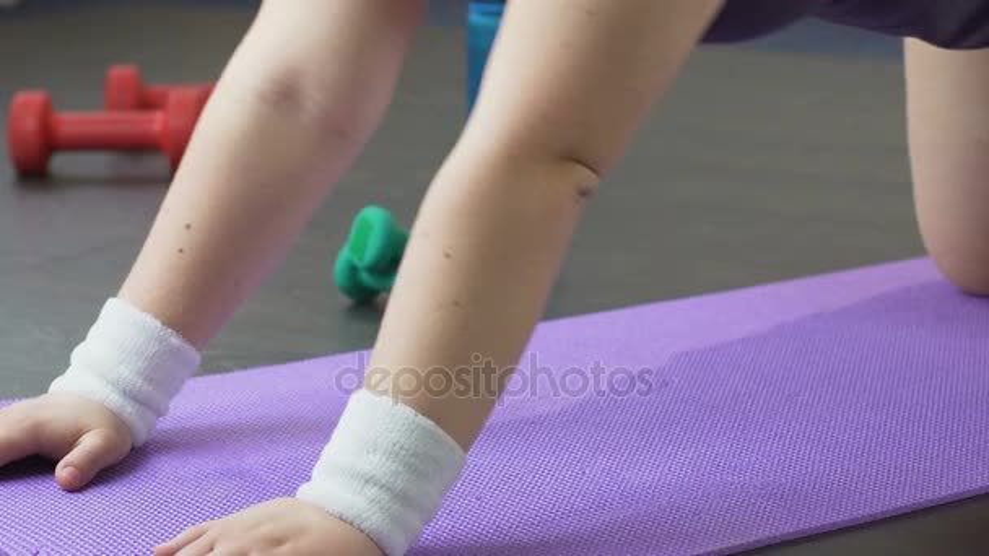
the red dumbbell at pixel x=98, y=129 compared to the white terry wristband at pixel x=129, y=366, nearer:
the white terry wristband
